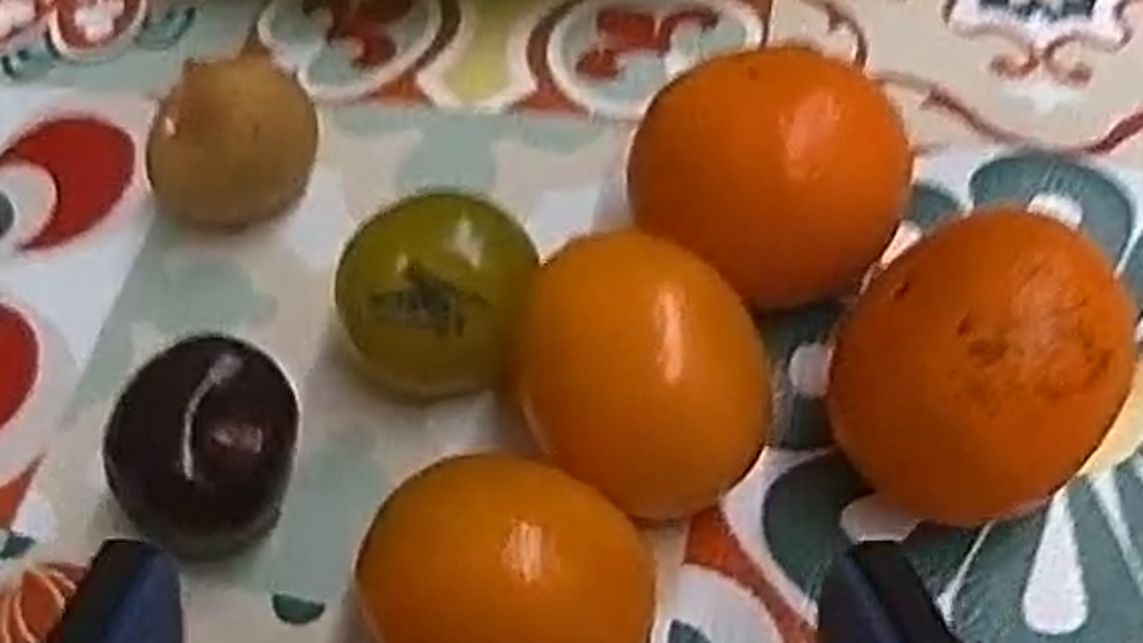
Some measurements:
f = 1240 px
**Guess how far the green tomato @ column 430, row 278 is from the lens.
A: 165 millimeters
B: 114 millimeters**
A

**How far is the orange @ column 641, row 378 from where the picture was taken?
A: 40 millimeters
B: 95 millimeters
C: 146 millimeters
D: 62 millimeters**
C

**how far away is the tan fruit @ column 230, row 151 from the camera in this shot
A: 191 millimeters
B: 692 millimeters
C: 100 millimeters
D: 364 millimeters**
A

**would the tan fruit @ column 230, row 151 be more than 10 millimeters across
A: Yes
B: No**
A

